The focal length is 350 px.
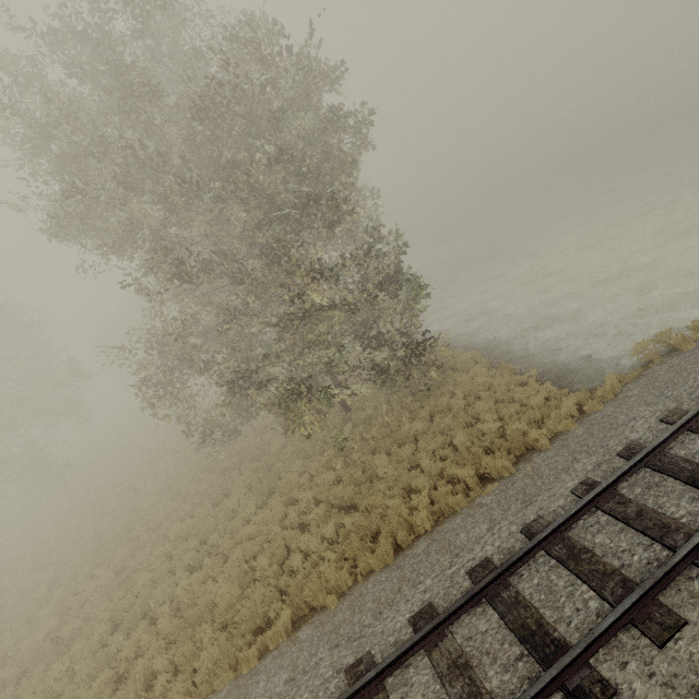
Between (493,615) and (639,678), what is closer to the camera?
(639,678)

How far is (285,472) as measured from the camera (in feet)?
46.7

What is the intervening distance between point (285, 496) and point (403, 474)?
457cm

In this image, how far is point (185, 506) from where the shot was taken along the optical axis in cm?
1491

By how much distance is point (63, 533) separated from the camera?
18.8 metres

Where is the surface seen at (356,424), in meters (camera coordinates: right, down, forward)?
(0.32, 3.33, 15.57)

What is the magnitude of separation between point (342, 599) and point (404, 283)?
31.2 ft

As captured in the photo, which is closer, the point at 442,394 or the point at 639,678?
the point at 639,678

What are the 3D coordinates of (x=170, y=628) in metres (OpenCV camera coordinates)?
(-4.74, 7.40, 9.27)

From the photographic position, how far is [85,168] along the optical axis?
10.0 metres

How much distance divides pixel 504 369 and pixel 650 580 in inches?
342

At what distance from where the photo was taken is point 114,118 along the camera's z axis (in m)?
10.7

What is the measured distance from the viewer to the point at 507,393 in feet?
39.8

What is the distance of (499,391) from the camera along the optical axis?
41.0 feet

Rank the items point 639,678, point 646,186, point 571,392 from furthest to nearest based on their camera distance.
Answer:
point 646,186
point 571,392
point 639,678

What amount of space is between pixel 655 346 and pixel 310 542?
1189 centimetres

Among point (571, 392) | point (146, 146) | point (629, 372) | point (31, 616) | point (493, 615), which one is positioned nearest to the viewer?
point (493, 615)

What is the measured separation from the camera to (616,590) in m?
5.50

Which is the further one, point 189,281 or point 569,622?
point 189,281

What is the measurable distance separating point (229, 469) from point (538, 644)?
1495cm

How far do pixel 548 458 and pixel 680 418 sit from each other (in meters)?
2.79
